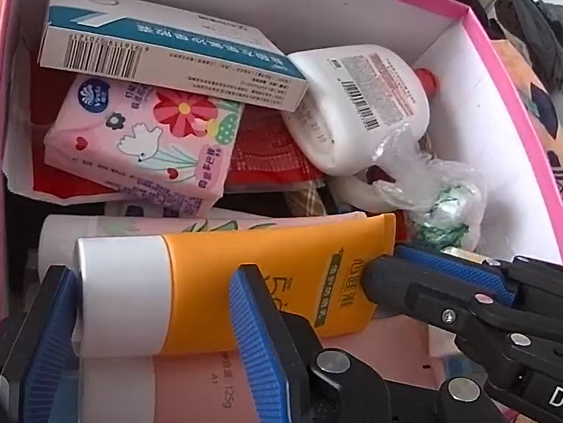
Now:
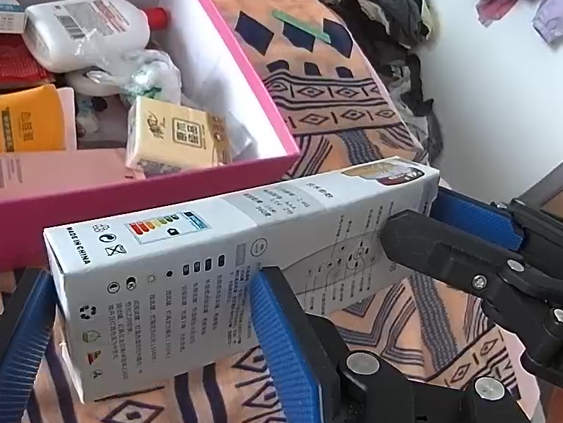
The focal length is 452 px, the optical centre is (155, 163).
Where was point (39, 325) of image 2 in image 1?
on the gripper
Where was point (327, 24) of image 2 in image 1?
[534, 91]
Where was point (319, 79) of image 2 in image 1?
hidden
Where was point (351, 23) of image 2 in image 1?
hidden
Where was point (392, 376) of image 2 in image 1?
on the gripper
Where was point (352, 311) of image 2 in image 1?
out of view
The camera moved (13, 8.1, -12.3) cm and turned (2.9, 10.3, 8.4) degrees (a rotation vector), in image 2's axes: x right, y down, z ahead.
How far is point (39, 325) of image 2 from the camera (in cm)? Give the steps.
Same point in image 1: it moves with the camera, so can't triangulate
Estimated depth ≈ 10.0 cm
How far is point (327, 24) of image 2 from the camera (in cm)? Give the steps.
Same point in image 1: (534, 91)
Lens distortion: too large to triangulate
Estimated depth ≈ 65.2 cm
